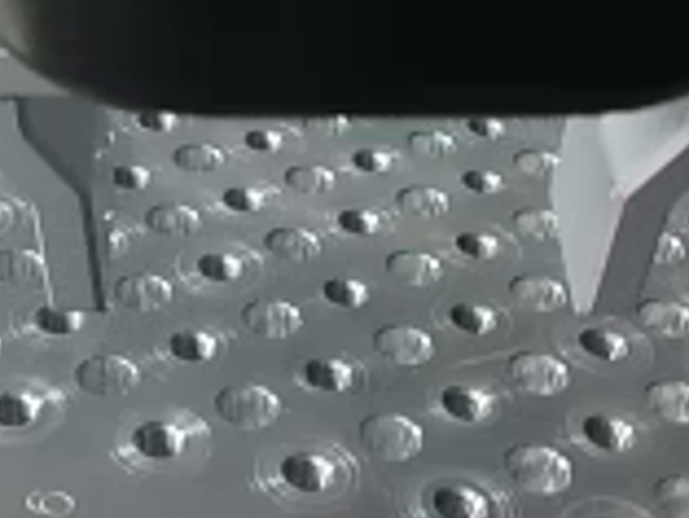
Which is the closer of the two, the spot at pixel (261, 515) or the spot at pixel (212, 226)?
the spot at pixel (261, 515)
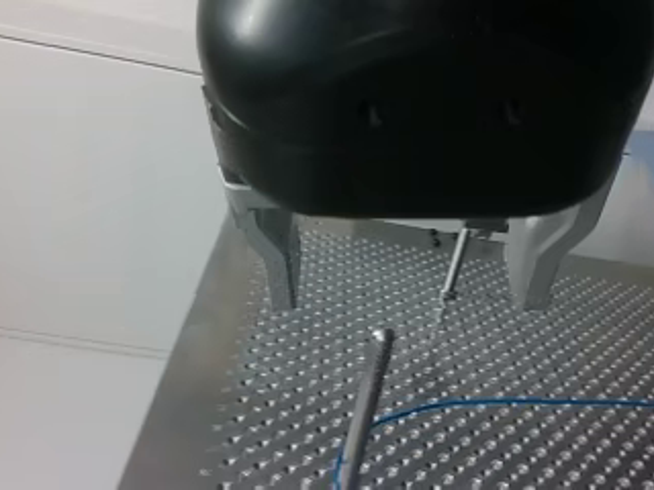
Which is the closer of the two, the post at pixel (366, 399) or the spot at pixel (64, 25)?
the post at pixel (366, 399)
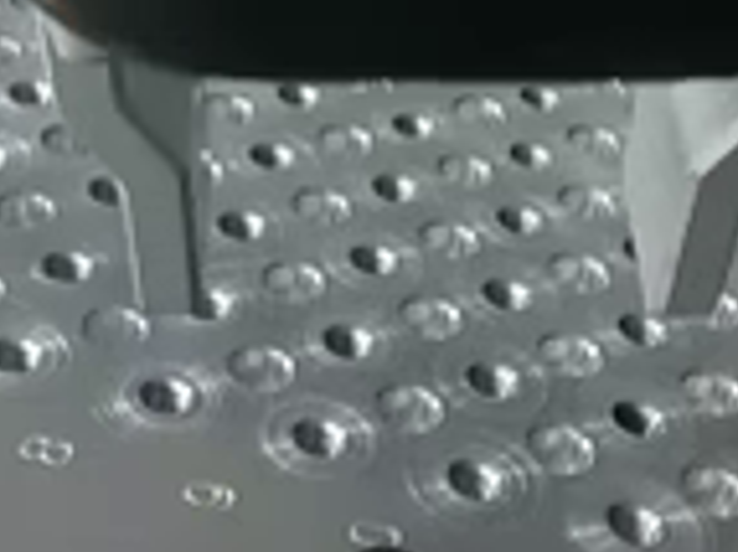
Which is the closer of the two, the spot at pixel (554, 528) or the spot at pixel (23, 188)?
the spot at pixel (554, 528)
